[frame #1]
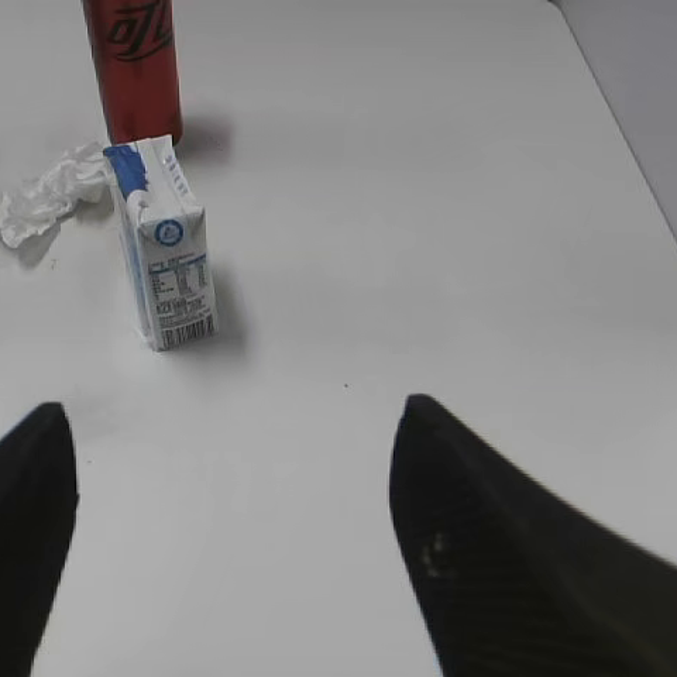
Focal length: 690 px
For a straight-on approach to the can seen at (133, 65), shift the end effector 5.9 centimetres to the left and 3.3 centimetres up.
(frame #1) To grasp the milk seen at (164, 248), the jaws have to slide left.
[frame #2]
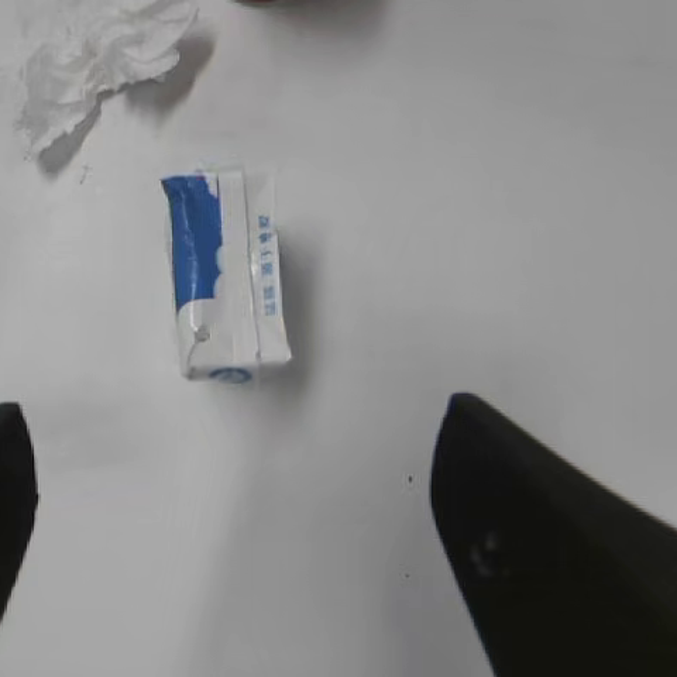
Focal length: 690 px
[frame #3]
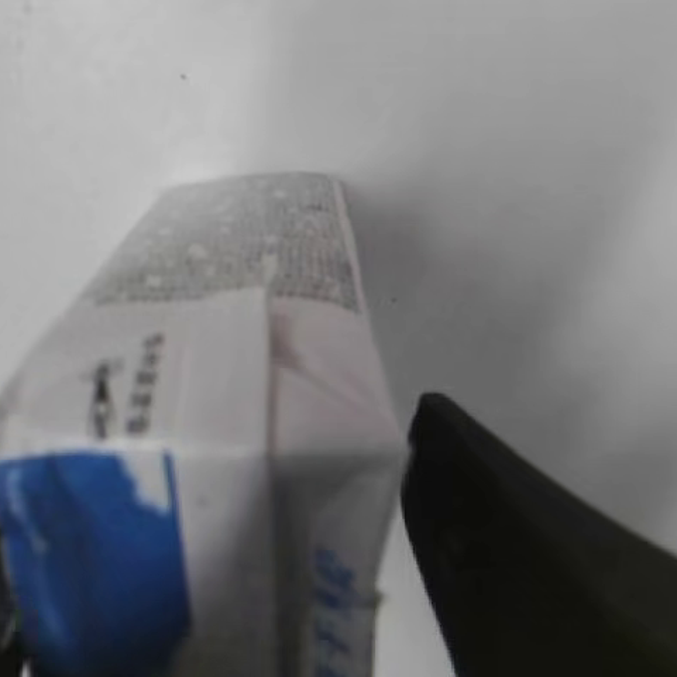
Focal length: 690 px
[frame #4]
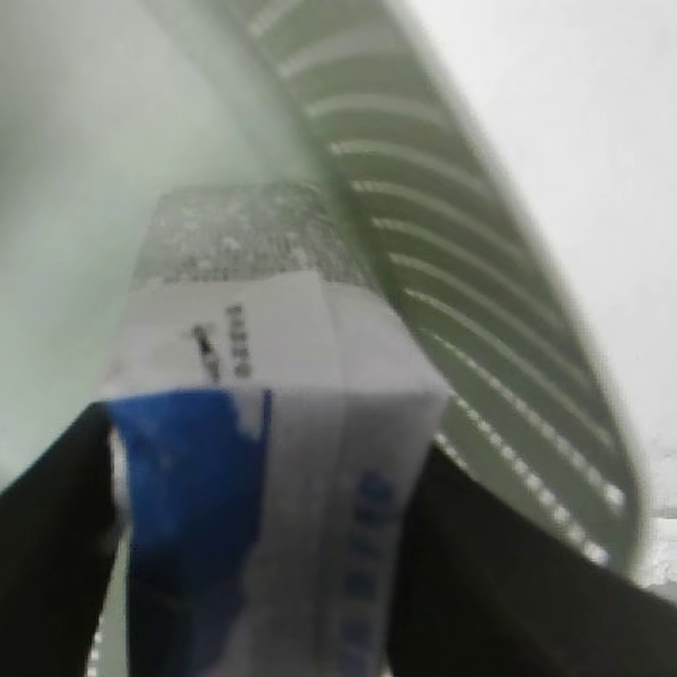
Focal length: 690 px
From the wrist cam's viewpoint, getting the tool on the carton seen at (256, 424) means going up.
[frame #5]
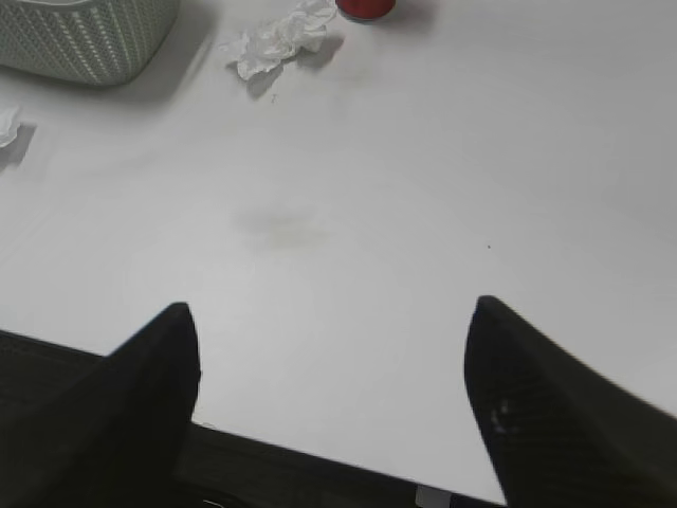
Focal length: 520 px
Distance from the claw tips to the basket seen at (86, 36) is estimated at 32.3 centimetres.
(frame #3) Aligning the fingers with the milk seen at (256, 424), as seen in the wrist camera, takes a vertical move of 4.1 centimetres up.
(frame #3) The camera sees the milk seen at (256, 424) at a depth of 5.7 centimetres.
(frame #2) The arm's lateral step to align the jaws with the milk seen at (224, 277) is 0.2 centimetres to the left.
